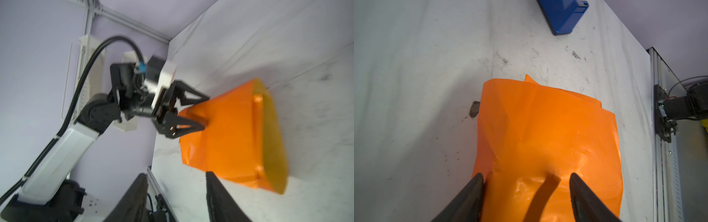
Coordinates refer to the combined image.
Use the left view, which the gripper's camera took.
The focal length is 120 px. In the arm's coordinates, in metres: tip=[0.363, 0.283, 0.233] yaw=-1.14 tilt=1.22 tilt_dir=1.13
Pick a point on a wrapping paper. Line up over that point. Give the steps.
Wrapping paper: pixel (229, 138)
Going straight down, the gripper lands at: (269, 170)
Offset right in the picture ~ -0.044 m
Offset up in the picture ~ 0.041 m
Picture right, in the arm's axes = (cos(yaw), sin(yaw)) = (cos(-1.14), sin(-1.14)) = (0.418, -0.909)
Picture up, in the arm's axes = (-sin(yaw), cos(yaw)) = (0.909, 0.418)
Move = offset right * picture right + offset up * picture up = -0.044 * (0.418, -0.909) + 0.041 * (0.909, 0.418) = (0.019, 0.057) m
Target = tip + move = (0.363, 0.283) + (0.019, 0.057) = (0.382, 0.340) m
Distance to move = sqrt(0.019**2 + 0.057**2) = 0.060 m
Lined up to begin with (within 0.02 m)? 0.060 >= 0.02, so no
